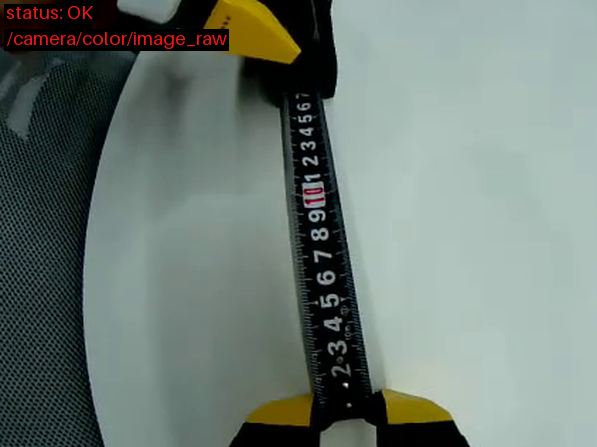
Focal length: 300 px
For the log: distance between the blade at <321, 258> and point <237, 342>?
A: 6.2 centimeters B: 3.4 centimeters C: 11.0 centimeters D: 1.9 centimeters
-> A
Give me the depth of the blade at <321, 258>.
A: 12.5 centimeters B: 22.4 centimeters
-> A
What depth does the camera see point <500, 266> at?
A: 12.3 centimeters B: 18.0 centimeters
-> A
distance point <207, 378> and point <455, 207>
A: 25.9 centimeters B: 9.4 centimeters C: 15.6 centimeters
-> C
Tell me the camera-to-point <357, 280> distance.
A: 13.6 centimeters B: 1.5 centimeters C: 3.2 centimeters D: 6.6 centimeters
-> A
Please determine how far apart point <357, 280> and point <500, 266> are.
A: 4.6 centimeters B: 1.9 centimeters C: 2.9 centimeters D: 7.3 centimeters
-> D
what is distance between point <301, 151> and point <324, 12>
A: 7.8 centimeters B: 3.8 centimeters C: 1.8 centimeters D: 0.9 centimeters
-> A
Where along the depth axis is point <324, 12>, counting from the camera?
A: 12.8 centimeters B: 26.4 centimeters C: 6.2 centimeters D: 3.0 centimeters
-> A
